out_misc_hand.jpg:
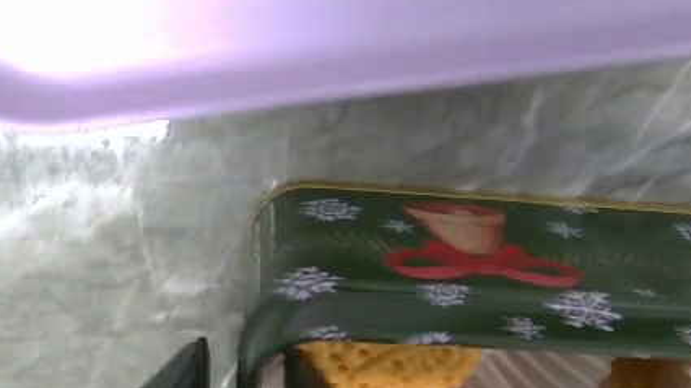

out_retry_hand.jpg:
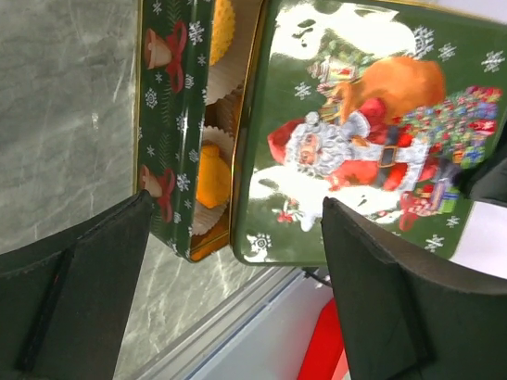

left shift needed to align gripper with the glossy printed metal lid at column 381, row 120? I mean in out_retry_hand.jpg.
no
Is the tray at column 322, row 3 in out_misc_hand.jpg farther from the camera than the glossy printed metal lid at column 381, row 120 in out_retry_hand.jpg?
no
